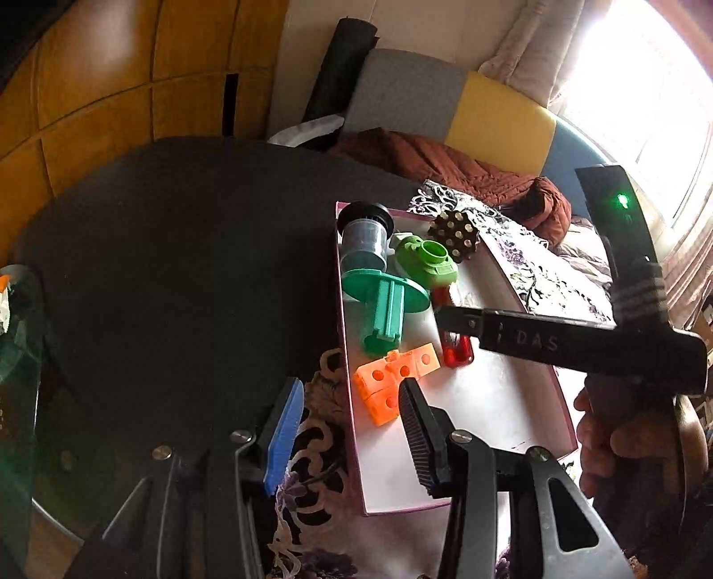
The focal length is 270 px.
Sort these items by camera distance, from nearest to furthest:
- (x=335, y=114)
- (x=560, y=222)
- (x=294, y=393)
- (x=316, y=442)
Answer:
(x=294, y=393) < (x=316, y=442) < (x=560, y=222) < (x=335, y=114)

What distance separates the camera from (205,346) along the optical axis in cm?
18.7

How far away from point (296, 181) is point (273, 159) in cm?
10.4

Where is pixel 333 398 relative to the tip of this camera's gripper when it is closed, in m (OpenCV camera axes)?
(-0.011, 0.025, 0.051)

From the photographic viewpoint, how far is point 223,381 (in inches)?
6.86

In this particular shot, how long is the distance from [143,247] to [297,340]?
215 mm

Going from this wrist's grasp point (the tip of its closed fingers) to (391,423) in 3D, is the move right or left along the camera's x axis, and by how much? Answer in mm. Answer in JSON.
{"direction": "right", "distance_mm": 28}

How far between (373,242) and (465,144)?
33.58 inches

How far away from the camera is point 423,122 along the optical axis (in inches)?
30.76

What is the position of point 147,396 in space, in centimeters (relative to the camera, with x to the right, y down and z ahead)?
(-14.5, 6.1, 15.0)

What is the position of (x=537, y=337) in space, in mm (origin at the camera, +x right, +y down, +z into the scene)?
(86, 12, 104)

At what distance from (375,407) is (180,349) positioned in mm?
150

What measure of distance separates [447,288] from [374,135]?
745mm

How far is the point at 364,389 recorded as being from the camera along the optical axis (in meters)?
0.17

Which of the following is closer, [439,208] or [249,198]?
[249,198]

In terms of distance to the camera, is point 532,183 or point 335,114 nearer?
point 532,183

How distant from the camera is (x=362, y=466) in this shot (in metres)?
0.15

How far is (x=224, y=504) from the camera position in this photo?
4.8 centimetres

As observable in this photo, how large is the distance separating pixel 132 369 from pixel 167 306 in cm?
6.5

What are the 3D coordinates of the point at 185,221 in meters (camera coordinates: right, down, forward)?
(-0.199, -0.109, 0.276)

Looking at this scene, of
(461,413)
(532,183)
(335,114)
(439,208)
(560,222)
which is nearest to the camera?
(461,413)

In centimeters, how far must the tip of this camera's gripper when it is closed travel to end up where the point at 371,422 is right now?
6.0

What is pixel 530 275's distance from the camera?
35.4cm

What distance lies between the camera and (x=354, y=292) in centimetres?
22.8

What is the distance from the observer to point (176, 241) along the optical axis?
0.25 meters

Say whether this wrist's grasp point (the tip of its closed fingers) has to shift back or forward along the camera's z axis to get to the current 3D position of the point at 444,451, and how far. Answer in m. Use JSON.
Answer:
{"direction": "back", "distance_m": 0.062}

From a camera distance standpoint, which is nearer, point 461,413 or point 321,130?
point 461,413
